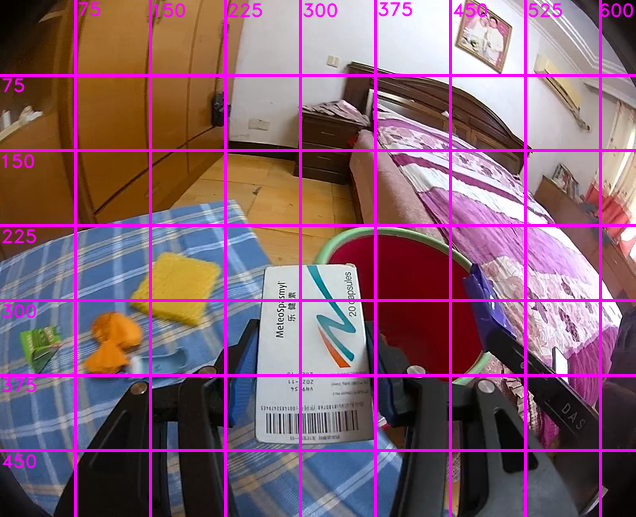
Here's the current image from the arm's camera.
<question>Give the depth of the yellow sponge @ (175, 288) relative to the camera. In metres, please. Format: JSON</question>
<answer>{"result_m": 0.221}</answer>
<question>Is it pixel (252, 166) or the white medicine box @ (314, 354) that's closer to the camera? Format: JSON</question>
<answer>{"result": "white medicine box @ (314, 354)"}</answer>
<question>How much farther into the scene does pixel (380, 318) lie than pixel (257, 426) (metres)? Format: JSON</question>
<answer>{"result_m": 0.372}</answer>
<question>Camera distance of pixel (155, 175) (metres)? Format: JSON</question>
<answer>{"result_m": 0.944}</answer>
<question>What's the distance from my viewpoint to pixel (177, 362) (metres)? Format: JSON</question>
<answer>{"result_m": 0.175}</answer>
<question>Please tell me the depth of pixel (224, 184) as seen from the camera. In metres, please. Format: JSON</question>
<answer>{"result_m": 1.542}</answer>
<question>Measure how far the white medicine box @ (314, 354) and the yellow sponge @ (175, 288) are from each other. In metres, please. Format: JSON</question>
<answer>{"result_m": 0.189}</answer>
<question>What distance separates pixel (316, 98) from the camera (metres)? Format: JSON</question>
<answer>{"result_m": 1.666}</answer>
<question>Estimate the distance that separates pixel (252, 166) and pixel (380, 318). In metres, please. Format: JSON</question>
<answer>{"result_m": 1.736}</answer>
